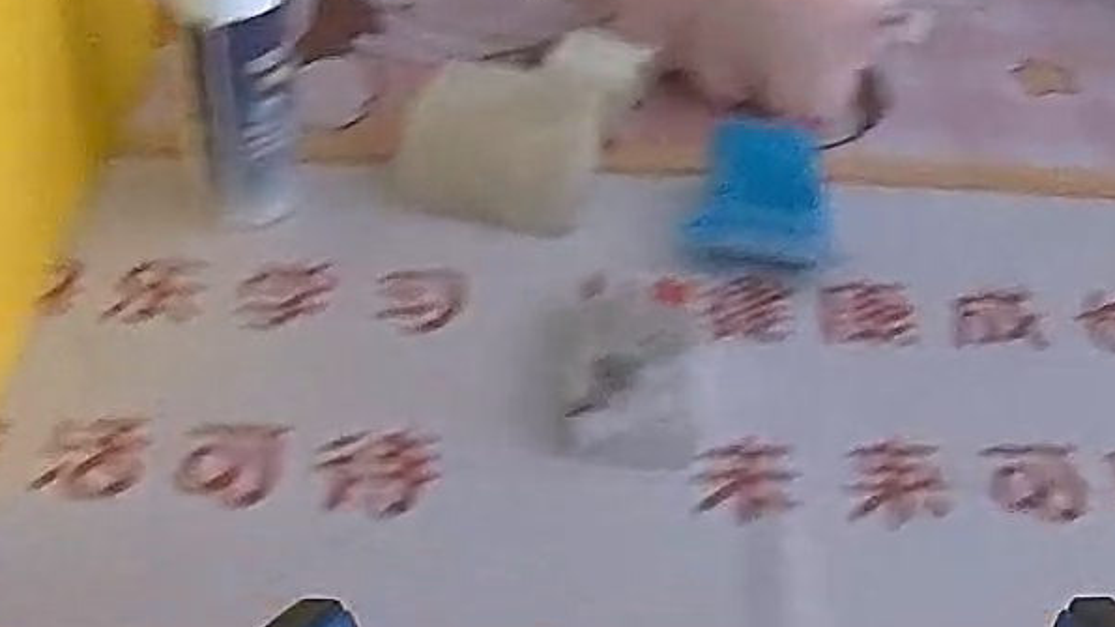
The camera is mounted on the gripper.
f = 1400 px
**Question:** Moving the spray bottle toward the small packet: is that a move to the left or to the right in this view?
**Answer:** right

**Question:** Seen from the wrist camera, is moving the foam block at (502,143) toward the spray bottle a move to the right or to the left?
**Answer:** left

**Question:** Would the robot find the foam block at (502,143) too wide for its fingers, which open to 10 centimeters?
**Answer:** no

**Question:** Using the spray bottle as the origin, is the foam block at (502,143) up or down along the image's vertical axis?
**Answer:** down

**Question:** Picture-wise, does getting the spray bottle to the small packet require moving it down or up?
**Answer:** down

